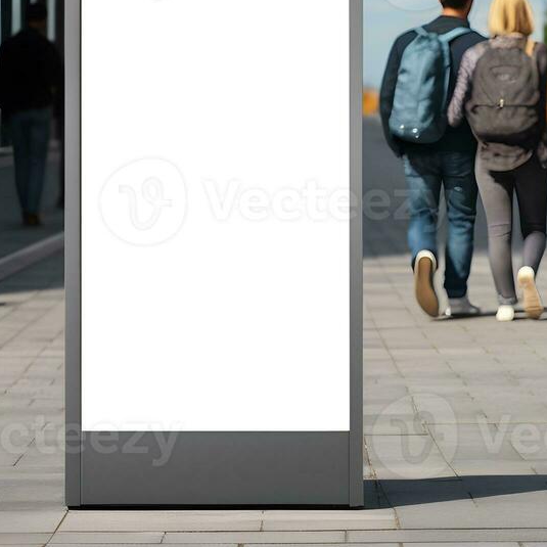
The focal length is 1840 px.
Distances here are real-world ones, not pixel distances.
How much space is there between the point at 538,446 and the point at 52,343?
3.84 meters

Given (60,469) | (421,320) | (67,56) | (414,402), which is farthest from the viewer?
(421,320)

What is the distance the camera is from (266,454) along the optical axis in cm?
550

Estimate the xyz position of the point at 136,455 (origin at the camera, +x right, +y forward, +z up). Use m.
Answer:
(-0.41, 5.53, -0.55)

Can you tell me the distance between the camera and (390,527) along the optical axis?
538cm

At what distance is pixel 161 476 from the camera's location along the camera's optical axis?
5528 millimetres

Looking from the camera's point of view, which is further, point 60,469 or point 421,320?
point 421,320

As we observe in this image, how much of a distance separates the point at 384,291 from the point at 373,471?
6455 mm

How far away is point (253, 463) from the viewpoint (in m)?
5.50

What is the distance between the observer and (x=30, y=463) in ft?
21.1

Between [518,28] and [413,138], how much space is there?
89 cm

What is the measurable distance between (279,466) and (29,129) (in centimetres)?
1072

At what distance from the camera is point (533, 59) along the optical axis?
10.4 m

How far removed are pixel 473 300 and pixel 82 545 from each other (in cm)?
710

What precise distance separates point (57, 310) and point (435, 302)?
251 cm

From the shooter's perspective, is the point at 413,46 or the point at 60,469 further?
the point at 413,46

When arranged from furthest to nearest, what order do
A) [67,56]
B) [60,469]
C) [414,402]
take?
[414,402] > [60,469] > [67,56]

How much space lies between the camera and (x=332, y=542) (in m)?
5.16

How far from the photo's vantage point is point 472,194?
10722 millimetres

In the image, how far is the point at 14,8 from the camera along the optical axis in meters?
16.6

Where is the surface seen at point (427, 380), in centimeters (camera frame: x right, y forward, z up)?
(70, 834, -48)

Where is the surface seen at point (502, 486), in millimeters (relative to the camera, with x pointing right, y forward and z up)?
(741, 5982, -688)

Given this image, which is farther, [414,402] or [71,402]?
[414,402]
